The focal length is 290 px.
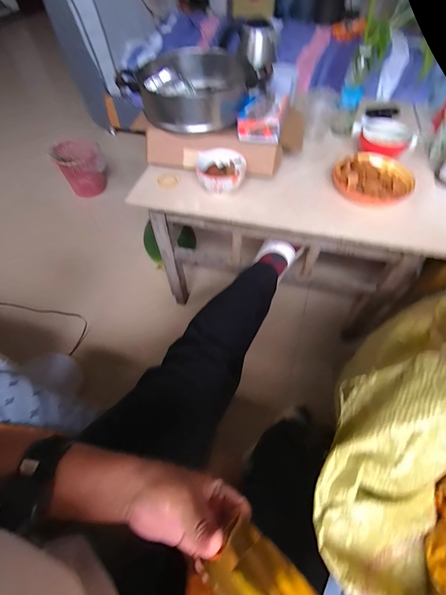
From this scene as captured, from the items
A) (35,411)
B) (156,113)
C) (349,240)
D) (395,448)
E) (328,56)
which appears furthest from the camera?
(328,56)

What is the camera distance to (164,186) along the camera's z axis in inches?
33.32

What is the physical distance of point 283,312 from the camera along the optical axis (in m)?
1.10

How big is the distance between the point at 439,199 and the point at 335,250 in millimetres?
347

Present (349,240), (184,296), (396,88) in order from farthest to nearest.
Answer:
(396,88) > (184,296) > (349,240)

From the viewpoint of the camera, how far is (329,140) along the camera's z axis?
3.213ft

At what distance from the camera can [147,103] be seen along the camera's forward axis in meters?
0.78

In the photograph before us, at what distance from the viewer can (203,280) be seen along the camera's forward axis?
131.6 cm

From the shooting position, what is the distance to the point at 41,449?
30.4 cm

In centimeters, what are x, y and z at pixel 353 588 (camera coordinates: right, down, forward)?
(10.6, 23.7, 23.6)

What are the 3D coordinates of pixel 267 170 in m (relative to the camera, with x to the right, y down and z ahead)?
(0.122, -0.348, 0.795)

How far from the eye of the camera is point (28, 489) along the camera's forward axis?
0.27 m

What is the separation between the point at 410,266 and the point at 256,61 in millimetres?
916

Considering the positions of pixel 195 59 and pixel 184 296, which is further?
pixel 184 296

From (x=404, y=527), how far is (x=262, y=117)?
0.84 meters

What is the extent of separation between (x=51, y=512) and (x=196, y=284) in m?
1.08

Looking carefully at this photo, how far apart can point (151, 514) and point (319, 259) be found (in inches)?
45.68

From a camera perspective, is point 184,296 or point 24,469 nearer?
point 24,469

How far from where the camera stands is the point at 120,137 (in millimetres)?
2010

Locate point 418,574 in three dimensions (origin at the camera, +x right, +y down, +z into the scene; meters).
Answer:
(0.189, 0.267, 0.280)

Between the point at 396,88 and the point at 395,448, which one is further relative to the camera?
the point at 396,88

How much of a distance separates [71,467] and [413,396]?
0.34 metres

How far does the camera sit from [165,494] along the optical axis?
27.7cm
